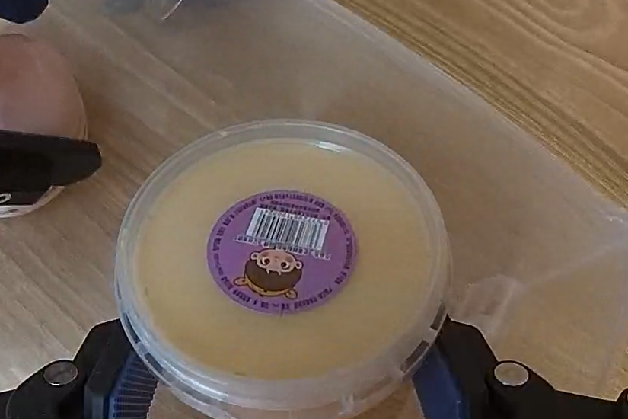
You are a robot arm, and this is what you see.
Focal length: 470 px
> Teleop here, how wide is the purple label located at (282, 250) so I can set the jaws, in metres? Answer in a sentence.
Measured across, the purple label located at (282, 250) comes to 0.029m.
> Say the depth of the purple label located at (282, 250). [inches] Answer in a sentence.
The estimated depth of the purple label located at (282, 250) from the camera is 3.5in.
